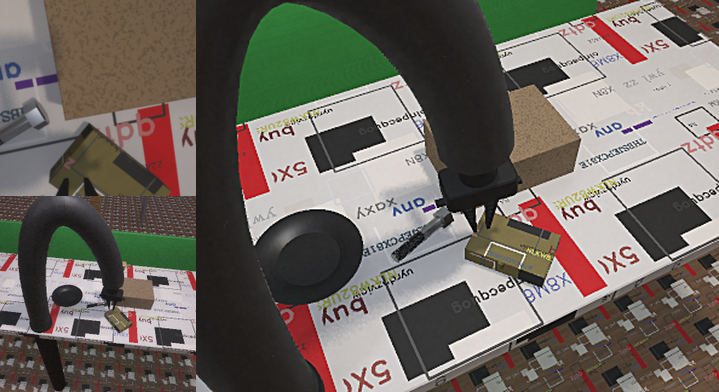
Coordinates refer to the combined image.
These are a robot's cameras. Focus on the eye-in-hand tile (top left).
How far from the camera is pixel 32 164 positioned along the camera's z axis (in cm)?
19.4

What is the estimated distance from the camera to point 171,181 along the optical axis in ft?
0.754

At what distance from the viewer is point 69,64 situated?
122 millimetres

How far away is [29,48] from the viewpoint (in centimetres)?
18.1

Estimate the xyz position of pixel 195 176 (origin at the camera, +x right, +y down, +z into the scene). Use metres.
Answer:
(0.113, 0.092, 0.235)

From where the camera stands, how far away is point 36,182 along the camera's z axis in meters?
0.197

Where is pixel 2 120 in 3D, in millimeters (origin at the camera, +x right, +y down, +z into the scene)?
(-100, 23, 183)

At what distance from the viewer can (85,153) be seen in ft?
0.581

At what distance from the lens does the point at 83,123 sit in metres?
0.201

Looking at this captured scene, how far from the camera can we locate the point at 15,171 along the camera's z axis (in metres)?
0.191

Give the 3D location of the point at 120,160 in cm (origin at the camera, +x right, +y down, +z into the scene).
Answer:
(2.1, 6.2, 18.5)

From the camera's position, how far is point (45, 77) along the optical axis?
0.187 meters
